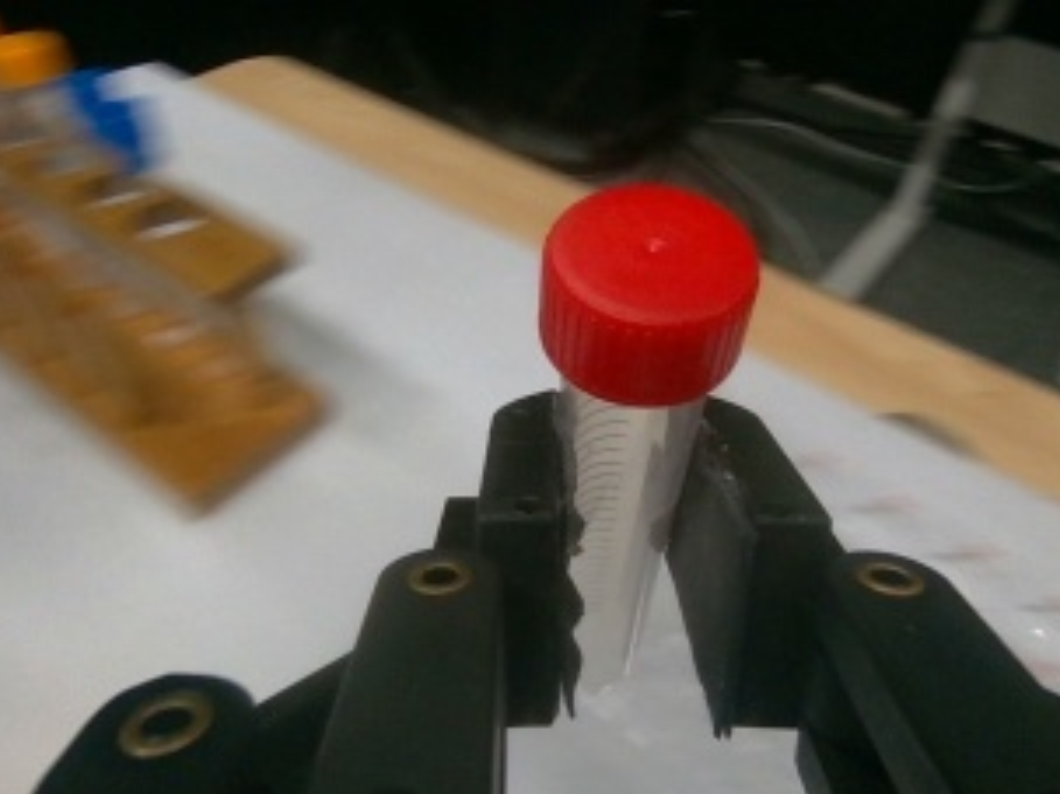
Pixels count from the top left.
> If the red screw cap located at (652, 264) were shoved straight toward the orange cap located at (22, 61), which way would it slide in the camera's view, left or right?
left
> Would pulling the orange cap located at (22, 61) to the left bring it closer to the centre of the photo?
no
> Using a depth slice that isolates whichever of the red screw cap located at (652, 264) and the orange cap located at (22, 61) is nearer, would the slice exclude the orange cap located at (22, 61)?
yes
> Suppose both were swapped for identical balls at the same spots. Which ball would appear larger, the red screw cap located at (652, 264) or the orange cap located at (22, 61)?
the red screw cap
